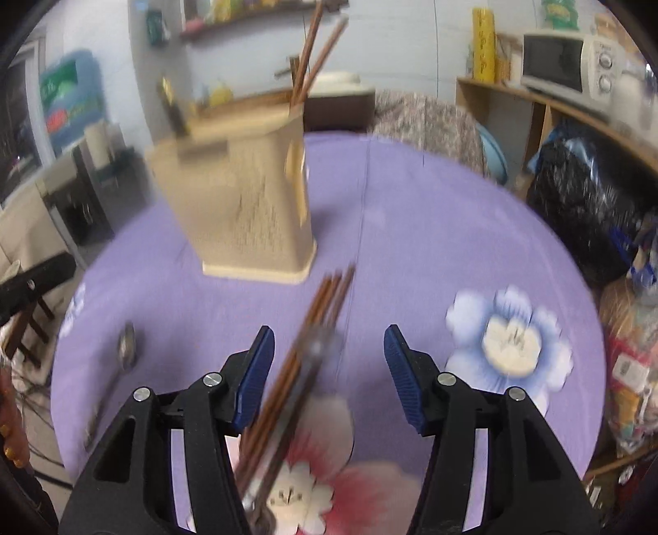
From the camera, how far is the blurred metal utensil seen at (317, 350)? about 18.8 cm
From the camera, how far is point (502, 145)? about 86.6 cm
From the camera, how far is point (392, 253)? about 26.8 cm
From the camera, how far is point (497, 166)? about 77.7 cm
From the camera, how far is point (410, 227)? about 29.5 cm
From the camera, how far is point (326, 242)? about 29.1 cm
